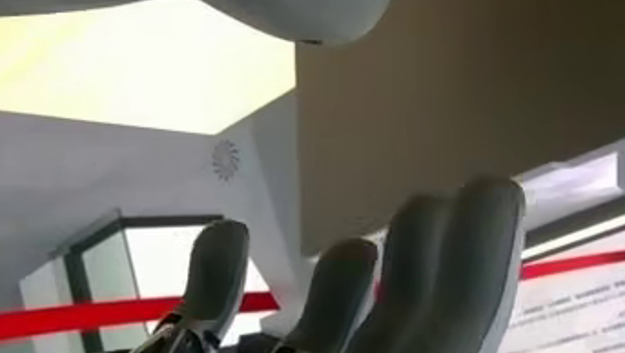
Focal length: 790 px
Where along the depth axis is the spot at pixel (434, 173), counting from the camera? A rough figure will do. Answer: 11 in
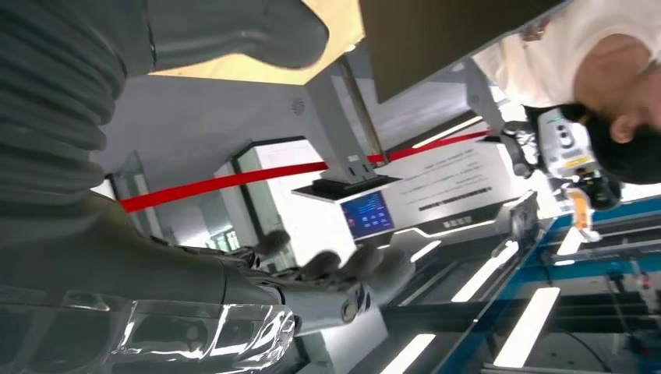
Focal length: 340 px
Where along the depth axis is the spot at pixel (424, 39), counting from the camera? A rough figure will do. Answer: 11 in
